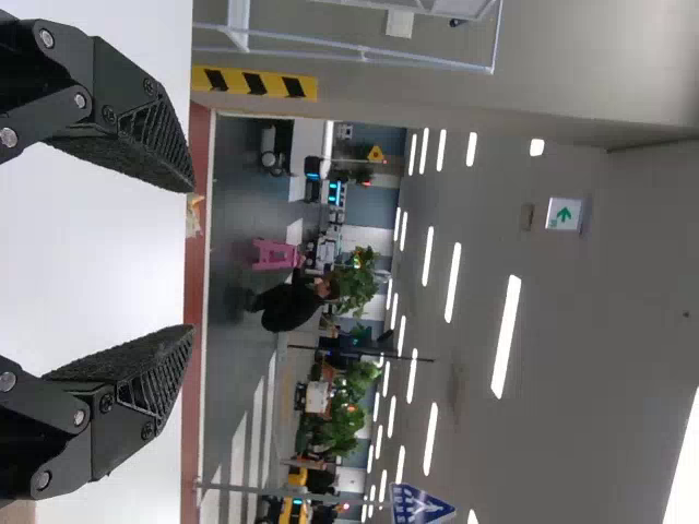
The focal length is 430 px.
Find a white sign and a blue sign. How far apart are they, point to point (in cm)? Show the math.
White sign: at (564, 217), depth ≈ 306.3 cm
Blue sign: at (416, 507), depth ≈ 327.6 cm
Gap in the image plane ≈ 243.5 cm
Depth gap = 327.6 - 306.3 = 21.3 cm
Straight-line distance = √(gap in the image plane² + depth gap²) = √(243.5² + 21.3²) = 244.4 cm
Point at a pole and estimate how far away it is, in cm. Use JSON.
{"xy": [287, 493], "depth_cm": 340.6}
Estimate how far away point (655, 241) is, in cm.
235.2
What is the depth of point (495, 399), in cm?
460.1
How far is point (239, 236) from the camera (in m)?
4.047
